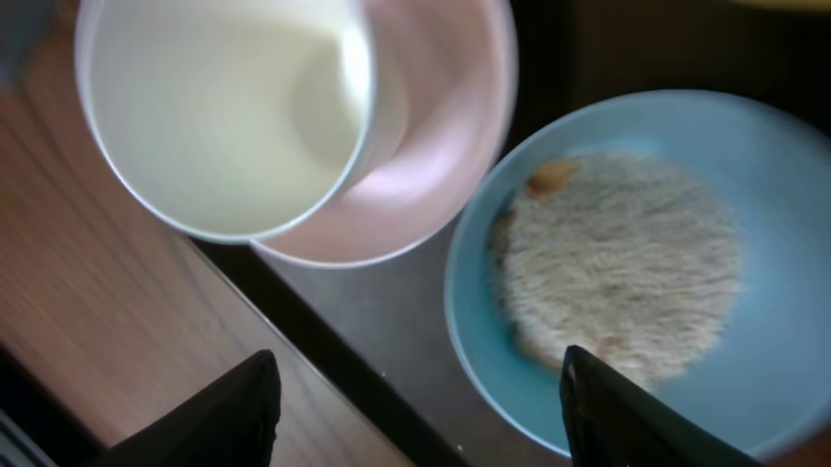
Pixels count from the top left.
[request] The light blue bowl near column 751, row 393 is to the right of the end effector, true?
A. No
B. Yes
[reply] B. Yes
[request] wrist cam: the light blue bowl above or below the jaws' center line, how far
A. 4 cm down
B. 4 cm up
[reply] A. 4 cm down
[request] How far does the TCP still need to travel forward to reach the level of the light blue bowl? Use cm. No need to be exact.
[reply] 4 cm
